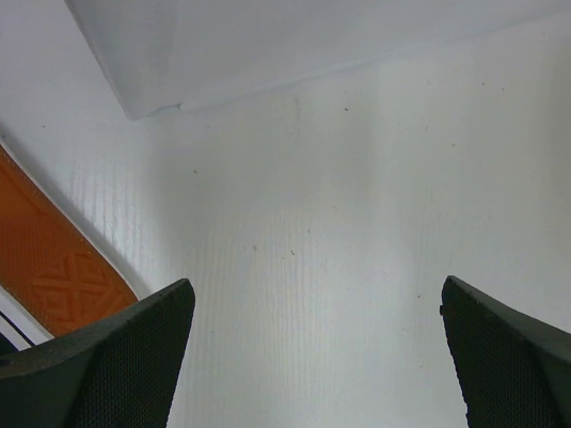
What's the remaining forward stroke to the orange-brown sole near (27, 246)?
4.9 cm forward.
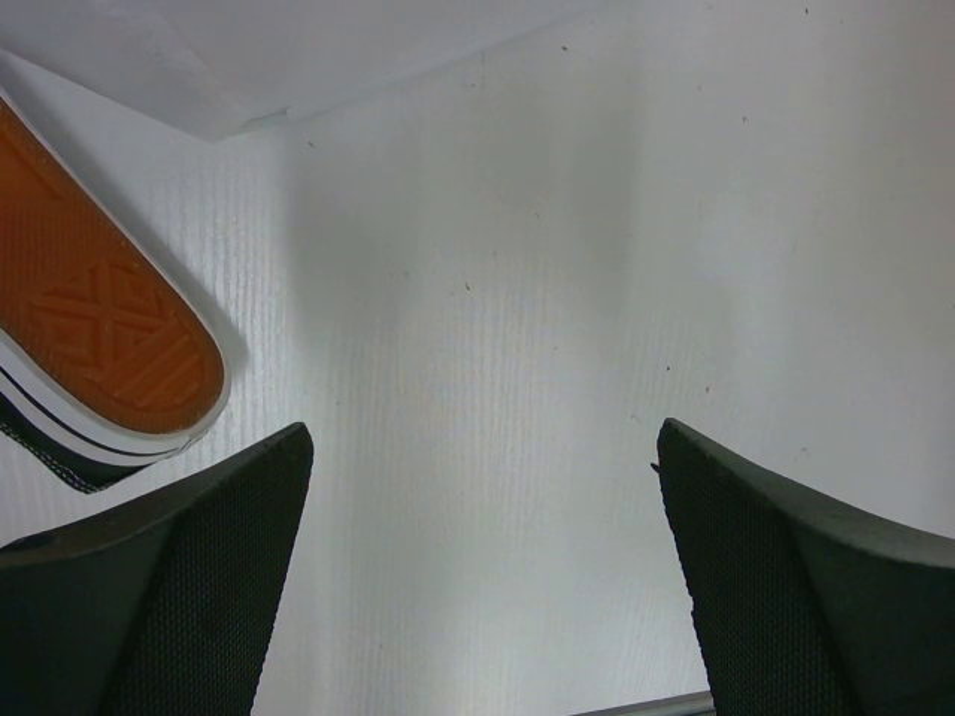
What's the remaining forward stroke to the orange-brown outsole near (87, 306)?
5.4 cm forward.
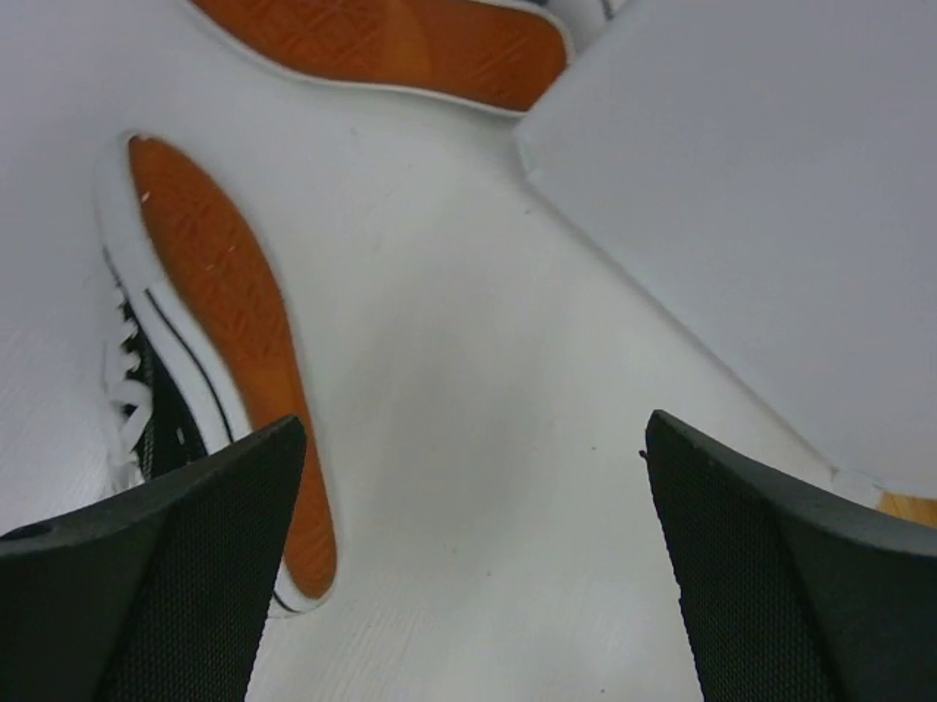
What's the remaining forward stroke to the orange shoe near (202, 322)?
9.5 cm forward.
